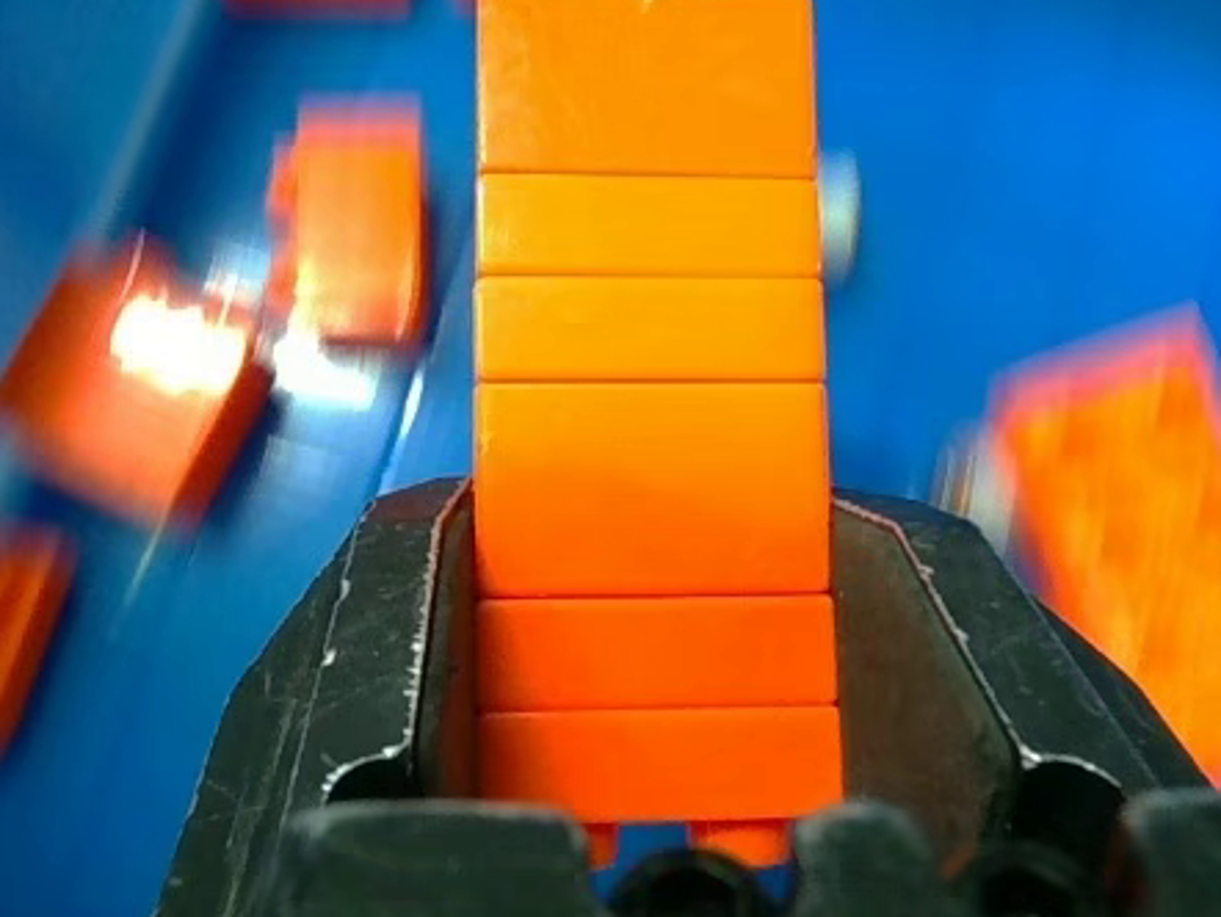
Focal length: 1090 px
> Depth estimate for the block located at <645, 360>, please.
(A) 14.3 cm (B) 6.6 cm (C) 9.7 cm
C
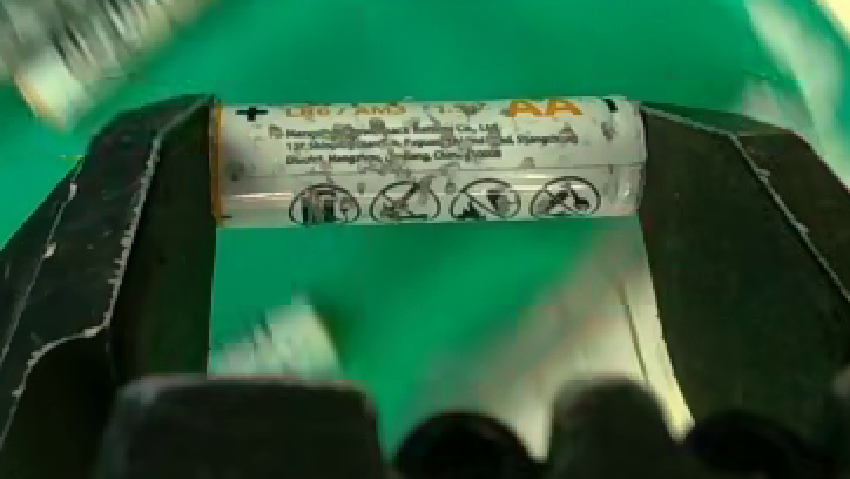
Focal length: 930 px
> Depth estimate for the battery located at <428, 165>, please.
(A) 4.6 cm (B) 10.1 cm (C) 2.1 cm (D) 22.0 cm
B
